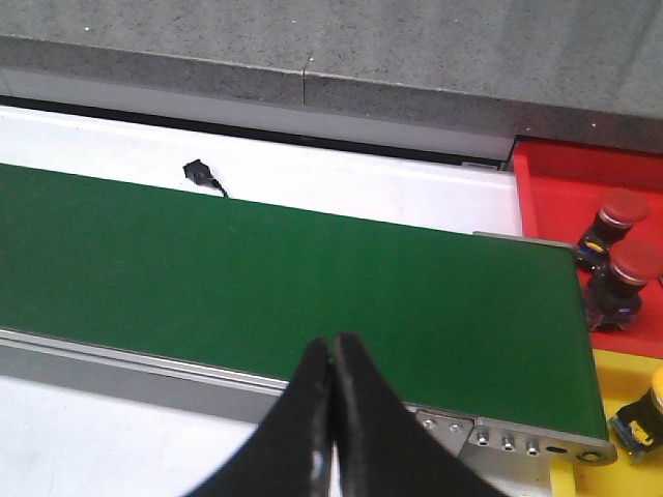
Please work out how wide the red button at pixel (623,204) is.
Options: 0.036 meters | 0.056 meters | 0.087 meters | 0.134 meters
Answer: 0.036 meters
